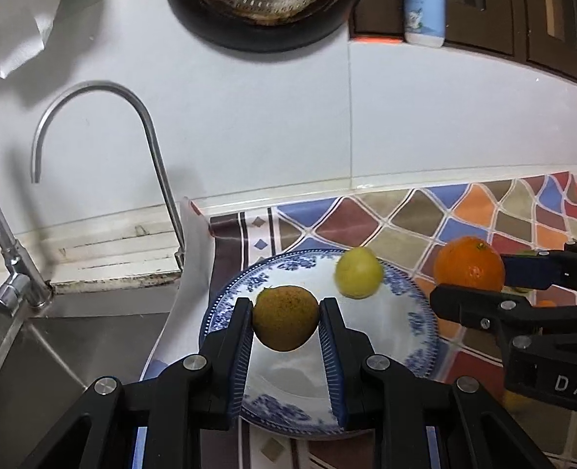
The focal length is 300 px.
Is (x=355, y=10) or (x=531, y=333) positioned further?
(x=355, y=10)

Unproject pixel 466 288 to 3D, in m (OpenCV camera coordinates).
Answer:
(0.084, 0.026, 0.122)

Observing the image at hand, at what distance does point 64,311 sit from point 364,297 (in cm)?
39.6

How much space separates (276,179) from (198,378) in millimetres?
345

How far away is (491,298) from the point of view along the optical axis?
0.354ft

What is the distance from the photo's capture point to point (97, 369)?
260mm

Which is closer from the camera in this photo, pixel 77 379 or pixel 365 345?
pixel 365 345

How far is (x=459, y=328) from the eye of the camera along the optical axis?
0.250 meters

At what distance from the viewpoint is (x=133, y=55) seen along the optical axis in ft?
0.906

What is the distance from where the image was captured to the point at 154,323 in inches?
12.46

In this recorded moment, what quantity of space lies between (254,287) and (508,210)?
17.06 inches

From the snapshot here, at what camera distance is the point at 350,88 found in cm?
33.8

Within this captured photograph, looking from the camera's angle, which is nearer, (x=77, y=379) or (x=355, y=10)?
(x=77, y=379)

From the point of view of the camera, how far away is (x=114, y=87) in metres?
0.199

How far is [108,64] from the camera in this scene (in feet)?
0.900

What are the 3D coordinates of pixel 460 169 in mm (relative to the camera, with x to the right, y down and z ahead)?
(277, -104, 420)

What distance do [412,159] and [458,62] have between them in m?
0.165

